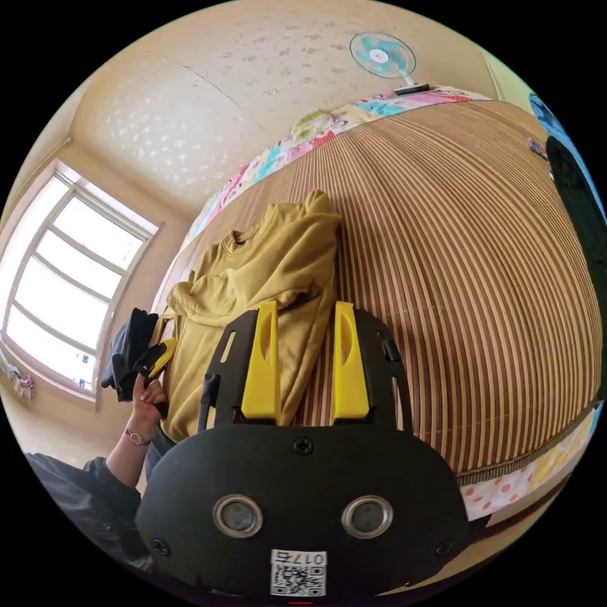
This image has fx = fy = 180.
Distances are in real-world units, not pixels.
The direct distance between point (295,176) and point (172,208) works out to 74.1in.
The vector from point (224,227) to point (174,204) has a length of 63.0in.
In this image, the depth of point (417,172) is roughly 7.3in.
Of point (174,204) and point (249,164), the one farther from the camera is point (174,204).
Point (417,172) and point (451,341) sit about 9.8in from each other.
The picture puts point (224,227) at a depth of 22.2in.
